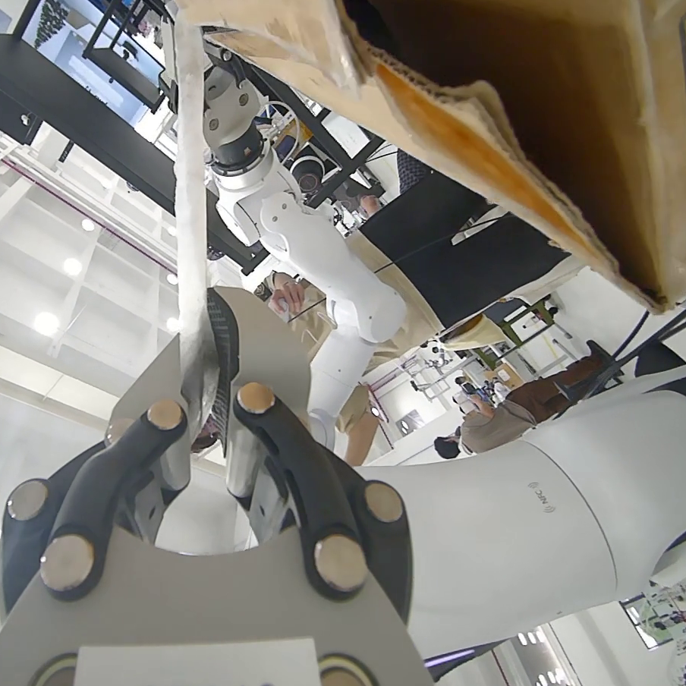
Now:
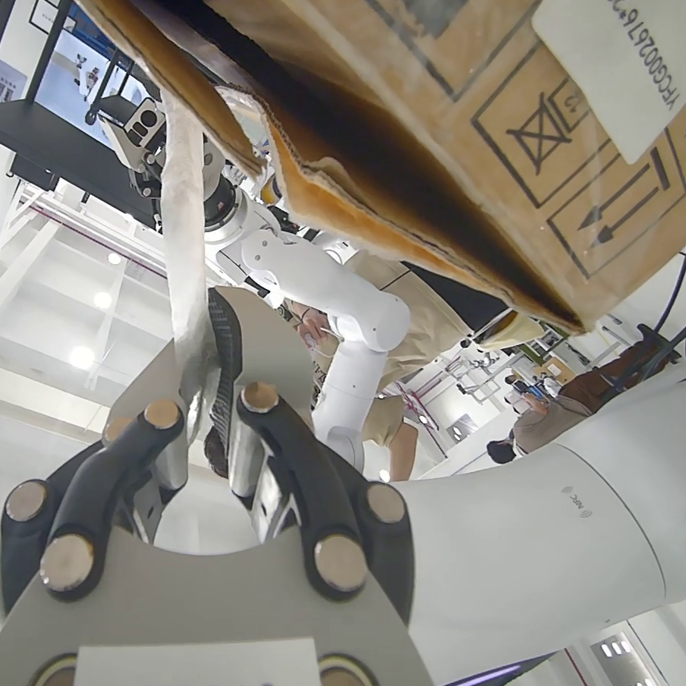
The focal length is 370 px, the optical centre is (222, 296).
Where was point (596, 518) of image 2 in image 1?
[560, 515]
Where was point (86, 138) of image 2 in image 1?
[74, 85]
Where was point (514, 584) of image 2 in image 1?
[478, 573]
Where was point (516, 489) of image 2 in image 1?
[486, 483]
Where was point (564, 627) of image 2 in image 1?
[521, 617]
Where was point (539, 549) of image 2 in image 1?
[503, 540]
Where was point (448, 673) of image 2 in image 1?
hidden
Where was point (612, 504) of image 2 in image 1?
[575, 503]
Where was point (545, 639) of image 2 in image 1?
[502, 628]
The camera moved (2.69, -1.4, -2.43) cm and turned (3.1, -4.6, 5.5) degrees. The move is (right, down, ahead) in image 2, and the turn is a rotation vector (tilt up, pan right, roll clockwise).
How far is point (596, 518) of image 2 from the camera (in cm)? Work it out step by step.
Same point in image 1: (560, 515)
Lens distortion: too large to triangulate
Depth ~ 38.4 cm
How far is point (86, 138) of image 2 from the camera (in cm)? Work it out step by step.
Same point in image 1: (74, 85)
Lens distortion: too large to triangulate
Depth ~ 97.9 cm
